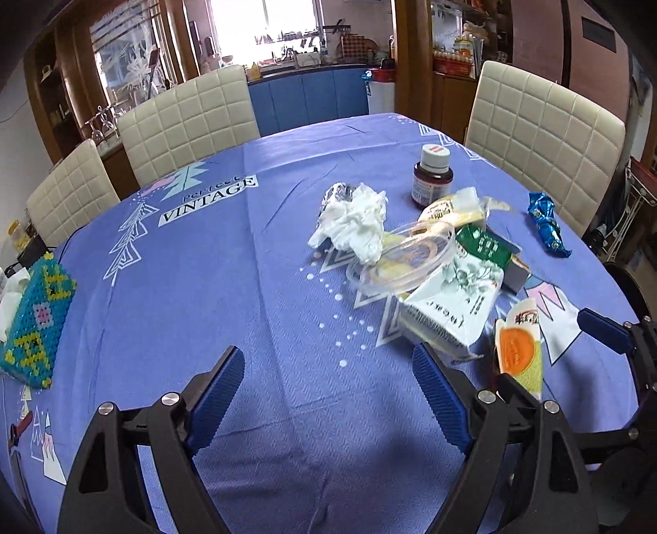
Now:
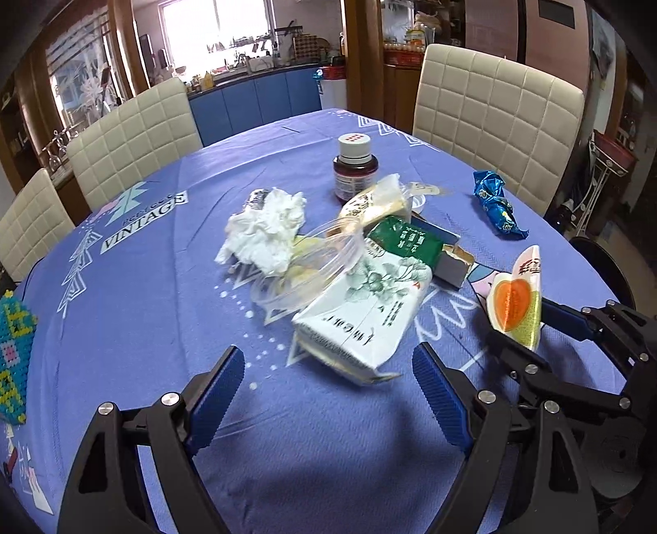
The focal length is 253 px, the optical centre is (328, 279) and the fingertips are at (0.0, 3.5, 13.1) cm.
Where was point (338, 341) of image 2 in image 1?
[441, 322]
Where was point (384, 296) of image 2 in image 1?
[469, 290]
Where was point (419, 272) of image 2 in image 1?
[495, 274]
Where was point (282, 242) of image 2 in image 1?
[376, 234]
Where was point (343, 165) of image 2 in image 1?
[425, 172]
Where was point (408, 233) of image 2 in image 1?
[485, 240]
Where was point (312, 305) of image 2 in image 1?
[417, 291]
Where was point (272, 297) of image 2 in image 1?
[363, 283]
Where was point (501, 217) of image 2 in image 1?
[551, 236]
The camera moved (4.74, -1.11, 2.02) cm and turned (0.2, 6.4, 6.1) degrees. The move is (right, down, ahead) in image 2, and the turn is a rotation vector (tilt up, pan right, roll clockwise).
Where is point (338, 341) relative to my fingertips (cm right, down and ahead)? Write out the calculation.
Same point in image 1: (441, 322)
Lens distortion: too large to triangulate
Depth ≈ 12.1 cm
Right of the camera = (x − centre x) × depth ÷ focal length = (338 − 328) × 12.1 ÷ 253 = 0.5 cm
Down from the camera = (y − centre y) × depth ÷ focal length = (341 − 279) × 12.1 ÷ 253 = 3.0 cm
From the fingertips = (right, down, depth) − fingertips = (0.5, 3.0, 12.1) − (0.0, 3.5, 13.1) = (0.5, -0.5, -1.0) cm
Would closing now pinch that exact spot? yes
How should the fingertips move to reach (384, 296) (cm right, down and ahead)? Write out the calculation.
Same point in image 1: (469, 290)
Lens distortion: too large to triangulate
Depth ≈ 14.4 cm
Right of the camera = (x − centre x) × depth ÷ focal length = (384 − 328) × 14.4 ÷ 253 = 3.2 cm
Down from the camera = (y − centre y) × depth ÷ focal length = (296 − 279) × 14.4 ÷ 253 = 1.0 cm
From the fingertips = (right, down, depth) − fingertips = (3.2, 1.0, 14.4) − (0.0, 3.5, 13.1) = (3.2, -2.5, 1.3) cm
Would closing now pinch that exact spot? no
